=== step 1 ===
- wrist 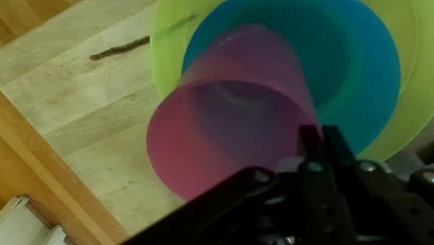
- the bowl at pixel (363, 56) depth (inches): 8.5
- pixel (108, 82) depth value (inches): 11.0
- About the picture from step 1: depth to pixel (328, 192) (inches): 4.1
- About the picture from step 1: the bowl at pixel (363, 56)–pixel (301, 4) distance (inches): 1.8
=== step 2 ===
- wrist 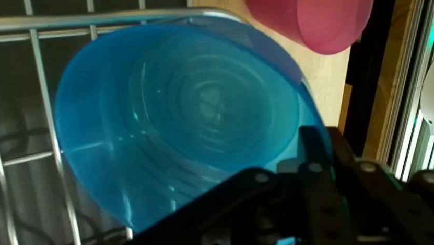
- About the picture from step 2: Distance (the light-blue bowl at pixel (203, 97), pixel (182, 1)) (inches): 5.1
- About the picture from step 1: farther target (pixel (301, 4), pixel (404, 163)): pixel (404, 163)
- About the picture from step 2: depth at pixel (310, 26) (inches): 10.8
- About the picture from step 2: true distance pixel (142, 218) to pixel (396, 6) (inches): 21.1
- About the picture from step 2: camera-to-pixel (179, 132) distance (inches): 8.3
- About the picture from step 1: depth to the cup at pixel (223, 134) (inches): 7.5
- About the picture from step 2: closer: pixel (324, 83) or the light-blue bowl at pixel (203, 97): light-blue bowl at pixel (203, 97)
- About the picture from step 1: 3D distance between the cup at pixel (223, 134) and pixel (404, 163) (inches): 5.4
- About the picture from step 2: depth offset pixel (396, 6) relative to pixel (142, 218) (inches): 14.5
